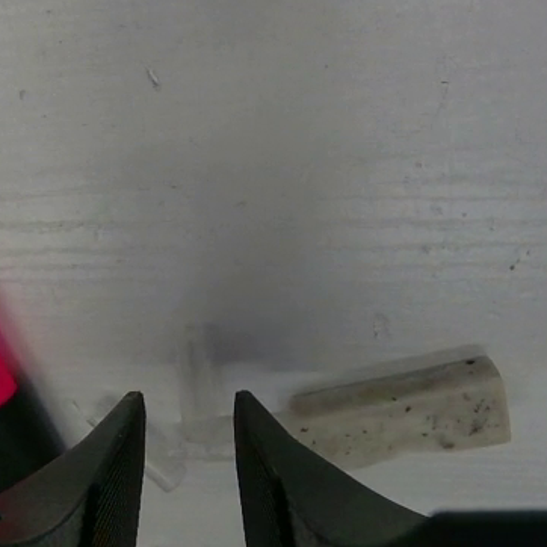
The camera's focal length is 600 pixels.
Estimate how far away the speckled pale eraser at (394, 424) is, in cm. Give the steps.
True size ≈ 2.0 cm
Edge pixels: (387, 378), (400, 454)
Apparent size = √((400 − 387)² + (454 − 378)²) = 77 px
Distance = focal length × true size / apparent size = 600 × 2.0 / 77 = 15.6 cm
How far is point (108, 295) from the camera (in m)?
0.155
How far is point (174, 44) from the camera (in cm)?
12.4
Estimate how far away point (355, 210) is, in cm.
13.6
